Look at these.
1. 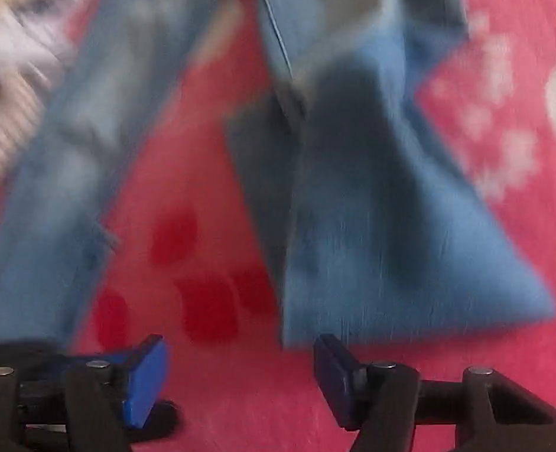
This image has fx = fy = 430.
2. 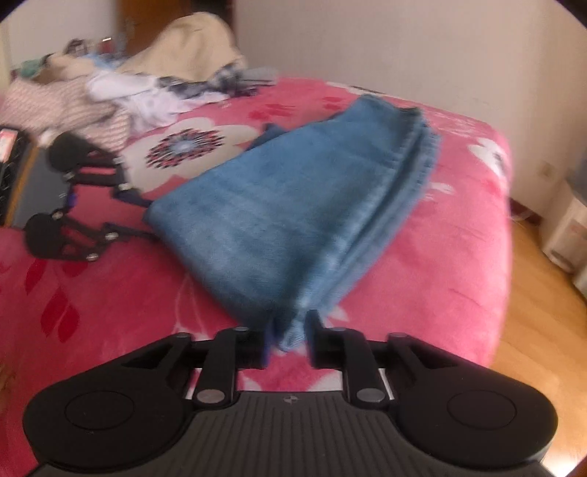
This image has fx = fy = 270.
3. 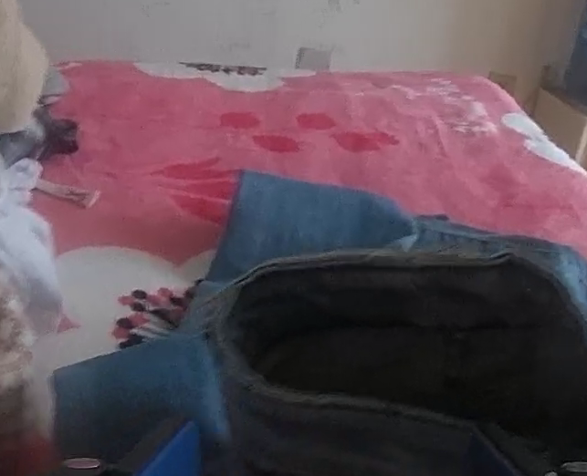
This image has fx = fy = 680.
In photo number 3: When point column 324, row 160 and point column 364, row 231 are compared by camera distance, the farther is point column 324, row 160.
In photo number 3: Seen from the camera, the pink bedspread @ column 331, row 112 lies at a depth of thirty-two inches.
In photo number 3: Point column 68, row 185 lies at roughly twenty-two inches from the camera.
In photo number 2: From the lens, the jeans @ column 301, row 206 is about ten inches away.
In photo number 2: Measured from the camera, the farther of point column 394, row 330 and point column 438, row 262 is point column 438, row 262.
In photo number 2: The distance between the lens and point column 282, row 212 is nine inches.
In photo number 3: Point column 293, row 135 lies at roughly twenty-nine inches from the camera.
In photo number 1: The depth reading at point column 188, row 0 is fifteen inches.
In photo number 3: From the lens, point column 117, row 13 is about sixty-two inches away.
